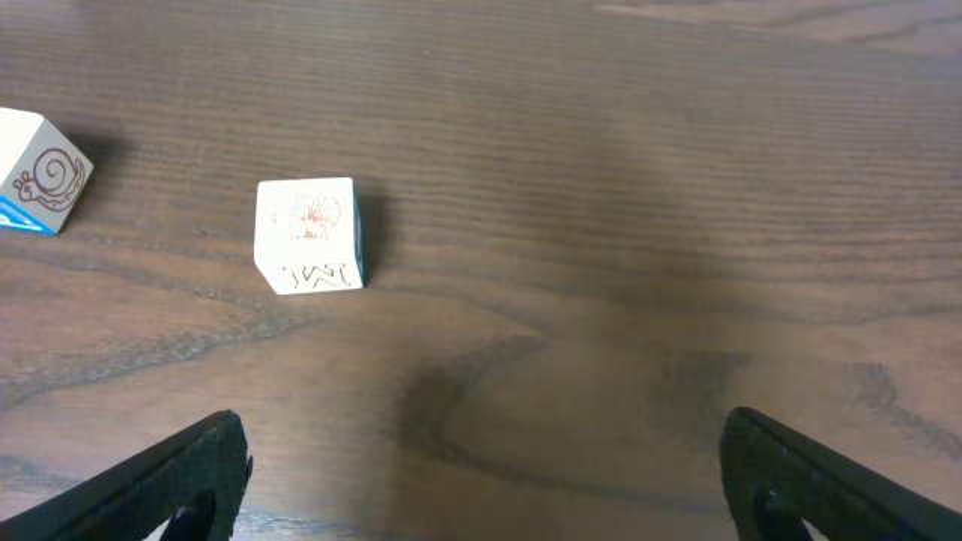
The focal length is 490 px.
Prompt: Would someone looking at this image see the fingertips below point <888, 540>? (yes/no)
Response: no

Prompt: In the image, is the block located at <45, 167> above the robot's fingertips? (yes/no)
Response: yes

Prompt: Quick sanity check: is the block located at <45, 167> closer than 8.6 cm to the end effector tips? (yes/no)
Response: no

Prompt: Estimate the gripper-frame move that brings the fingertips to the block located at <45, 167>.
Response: 14.3 cm left, 3.5 cm up and 8.6 cm forward

